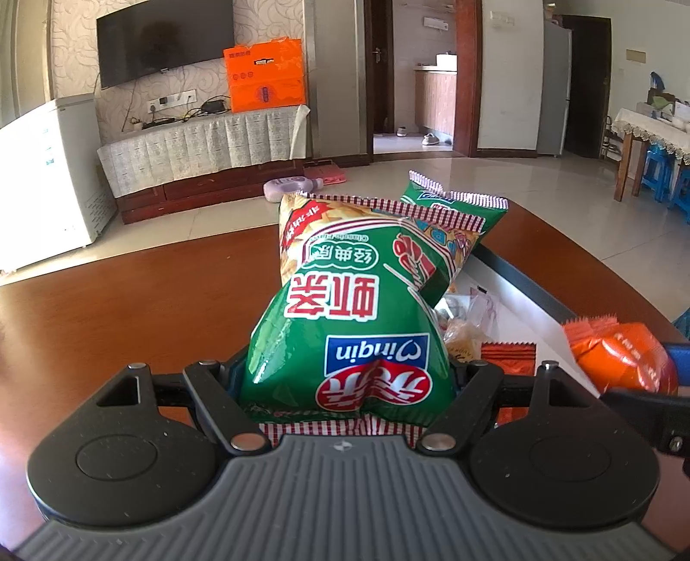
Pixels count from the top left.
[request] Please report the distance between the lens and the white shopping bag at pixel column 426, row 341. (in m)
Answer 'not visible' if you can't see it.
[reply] not visible
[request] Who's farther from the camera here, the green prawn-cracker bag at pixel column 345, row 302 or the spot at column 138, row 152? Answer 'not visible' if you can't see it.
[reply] the spot at column 138, row 152
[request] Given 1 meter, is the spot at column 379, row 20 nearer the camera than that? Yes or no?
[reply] no
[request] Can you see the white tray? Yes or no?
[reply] yes
